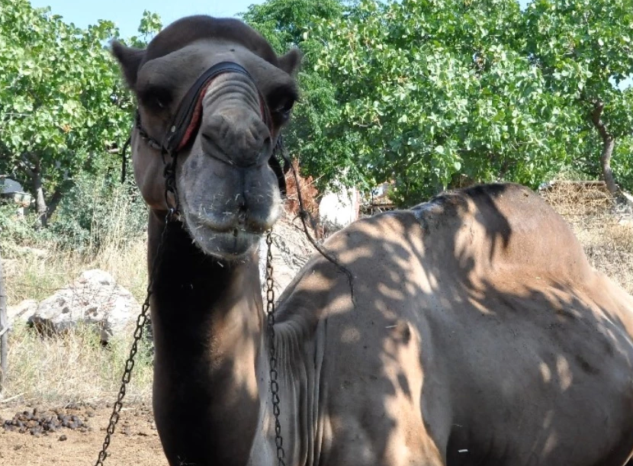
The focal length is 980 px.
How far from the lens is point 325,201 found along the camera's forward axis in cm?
2982

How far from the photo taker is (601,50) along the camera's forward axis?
2263 centimetres

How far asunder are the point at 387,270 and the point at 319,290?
1.03 ft

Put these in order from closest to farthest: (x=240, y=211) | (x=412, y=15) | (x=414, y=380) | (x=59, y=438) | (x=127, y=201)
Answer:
(x=240, y=211), (x=414, y=380), (x=59, y=438), (x=127, y=201), (x=412, y=15)

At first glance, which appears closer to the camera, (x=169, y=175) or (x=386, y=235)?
(x=169, y=175)

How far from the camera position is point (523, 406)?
14.2 feet

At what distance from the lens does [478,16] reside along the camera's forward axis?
2406 centimetres

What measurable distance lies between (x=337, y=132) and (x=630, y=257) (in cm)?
848

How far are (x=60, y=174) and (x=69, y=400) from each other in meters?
9.66

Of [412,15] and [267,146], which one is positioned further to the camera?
[412,15]

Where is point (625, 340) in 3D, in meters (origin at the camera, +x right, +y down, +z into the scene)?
(1.61, 0.56, 5.01)

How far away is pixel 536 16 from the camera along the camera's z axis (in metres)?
24.1

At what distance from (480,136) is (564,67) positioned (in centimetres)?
603

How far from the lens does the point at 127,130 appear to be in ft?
53.2

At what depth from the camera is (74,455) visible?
6.69 m

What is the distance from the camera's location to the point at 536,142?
16.9 meters

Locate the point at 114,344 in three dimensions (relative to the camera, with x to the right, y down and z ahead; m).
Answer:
(-2.05, 1.13, 10.08)

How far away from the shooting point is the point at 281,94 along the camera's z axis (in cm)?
327

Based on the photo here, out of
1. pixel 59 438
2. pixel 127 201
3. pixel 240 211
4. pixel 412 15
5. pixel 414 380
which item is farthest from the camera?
pixel 412 15

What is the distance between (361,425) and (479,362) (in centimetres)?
75

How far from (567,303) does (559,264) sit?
367mm

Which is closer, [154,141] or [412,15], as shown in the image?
[154,141]

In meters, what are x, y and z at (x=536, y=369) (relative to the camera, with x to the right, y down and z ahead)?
(1.01, 0.63, 4.45)
